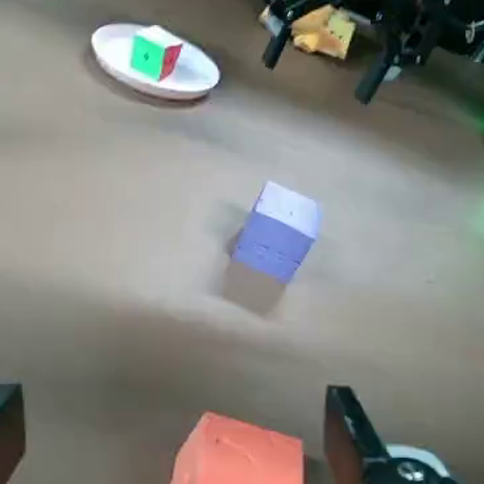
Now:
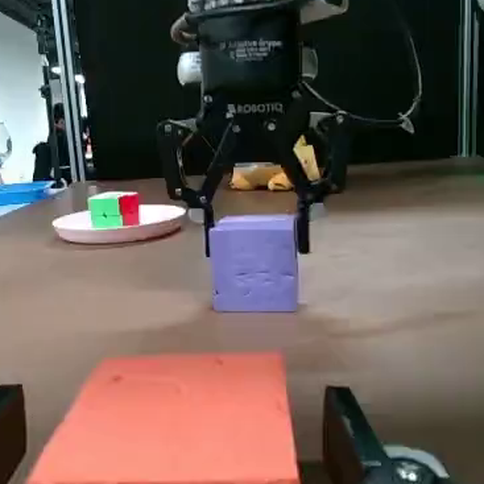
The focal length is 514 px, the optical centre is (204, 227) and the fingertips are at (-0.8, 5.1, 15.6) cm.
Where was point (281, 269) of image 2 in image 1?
[293, 257]
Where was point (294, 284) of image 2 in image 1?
[296, 268]
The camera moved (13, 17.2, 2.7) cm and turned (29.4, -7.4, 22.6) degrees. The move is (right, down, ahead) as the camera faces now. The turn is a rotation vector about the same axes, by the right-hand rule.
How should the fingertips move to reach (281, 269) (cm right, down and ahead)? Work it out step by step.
In image 1: (293, 257)
Lens distortion: small
Corrected for the turn = (293, 257) rotated by (-29.4, 7.4, -22.6) degrees = (449, 493)
Parallax in y = 493 − 269 = 224 px
Pixels from centre = 493 − 227 = 266 px
Depth = (focal length × move down − pixels from centre × move ahead) ÷ parallax = (514 × 17.2 − 266 × 2.7) ÷ 224 = (8840.8 − 718.2) ÷ 224 = 8122.6 ÷ 224 = 36.3 cm
Right of the camera = (x − centre x) × depth ÷ focal length = (281 − 204) × 36.3 ÷ 514 = 5.4 cm
Down from the camera = (y − centre y) × depth ÷ focal length = (269 − 227) × 36.3 ÷ 514 = 3.0 cm
Offset = (right, down, depth) − fingertips = (5.4, 3.0, 36.3) − (-0.8, 5.1, 15.6) = (6.2, -2.1, 20.7) cm
Between the fingers? no
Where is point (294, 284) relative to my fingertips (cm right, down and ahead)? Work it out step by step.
In image 1: (296, 268)
Lens distortion: small
Corrected for the turn = (296, 268) rotated by (-29.4, 7.4, -22.6) degrees = (460, 505)
Parallax in y = 505 − 284 = 221 px
Pixels from centre = 505 − 227 = 278 px
Depth = (focal length × move down − pixels from centre × move ahead) ÷ parallax = (514 × 17.2 − 278 × 2.7) ÷ 221 = (8840.8 − 750.6) ÷ 221 = 8090.2 ÷ 221 = 36.6 cm
Right of the camera = (x − centre x) × depth ÷ focal length = (294 − 204) × 36.6 ÷ 514 = 6.4 cm
Down from the camera = (y − centre y) × depth ÷ focal length = (284 − 227) × 36.6 ÷ 514 = 4.1 cm
Offset = (right, down, depth) − fingertips = (6.4, 4.1, 36.6) − (-0.8, 5.1, 15.6) = (7.2, -1.0, 21.0) cm
Between the fingers? no
